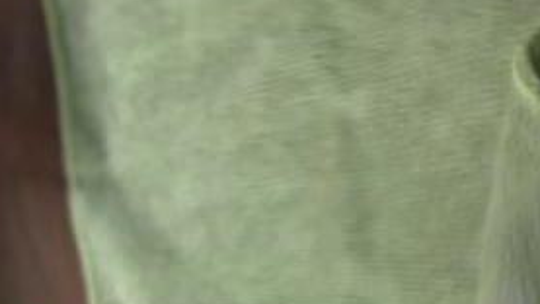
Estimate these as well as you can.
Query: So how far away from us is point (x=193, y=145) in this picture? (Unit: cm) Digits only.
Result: 23.3
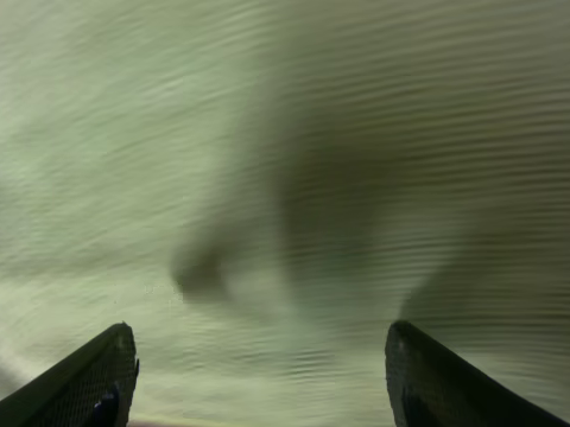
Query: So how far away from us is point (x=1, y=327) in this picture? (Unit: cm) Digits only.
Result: 13.3
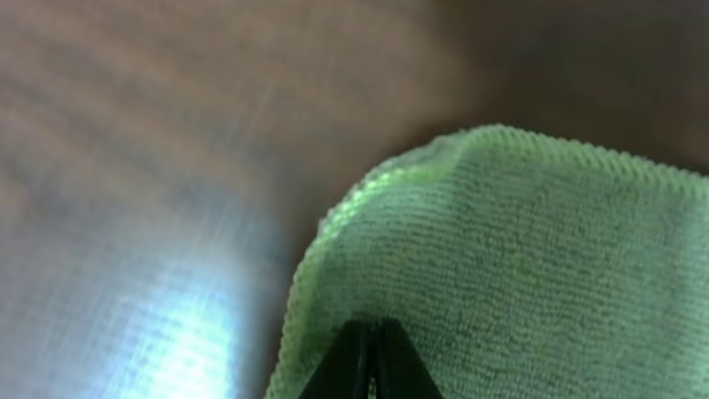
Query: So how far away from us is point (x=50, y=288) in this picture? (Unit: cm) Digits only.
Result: 9.8
